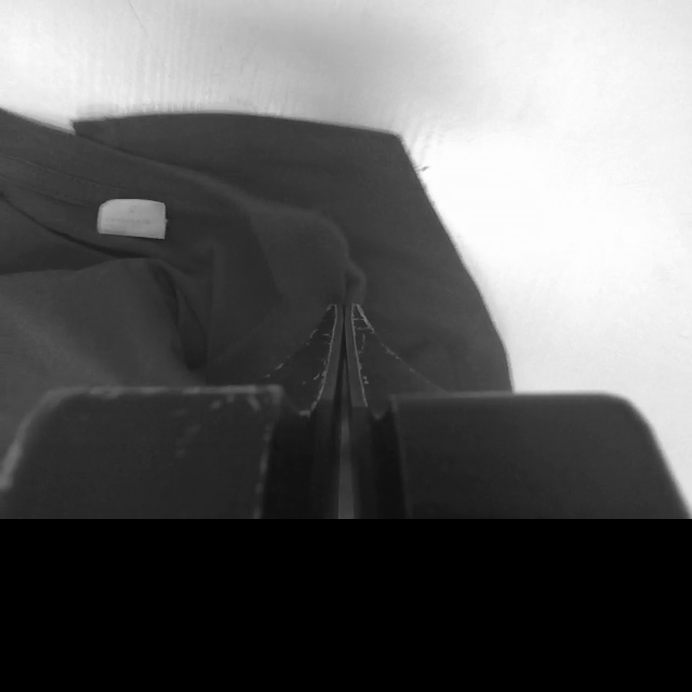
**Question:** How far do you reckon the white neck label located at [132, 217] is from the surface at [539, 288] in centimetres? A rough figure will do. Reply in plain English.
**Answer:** A string stretched from the white neck label located at [132, 217] to the surface at [539, 288] would measure 19 cm.

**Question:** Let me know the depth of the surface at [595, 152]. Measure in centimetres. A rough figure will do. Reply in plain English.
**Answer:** In this image, the depth of the surface at [595, 152] is roughly 19 cm.

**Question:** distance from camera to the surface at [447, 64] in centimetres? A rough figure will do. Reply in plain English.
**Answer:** The surface at [447, 64] lies at roughly 18 cm from the camera.

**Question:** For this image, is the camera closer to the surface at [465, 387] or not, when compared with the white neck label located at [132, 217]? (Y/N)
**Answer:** N

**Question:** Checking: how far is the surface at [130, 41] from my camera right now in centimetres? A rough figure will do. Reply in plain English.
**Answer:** The distance between the camera and the surface at [130, 41] comes out to 17 cm.

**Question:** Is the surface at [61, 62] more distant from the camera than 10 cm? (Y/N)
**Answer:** Y

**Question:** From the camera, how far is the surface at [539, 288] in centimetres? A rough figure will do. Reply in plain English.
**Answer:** From the viewpoint of this photo, the surface at [539, 288] is 21 cm away.

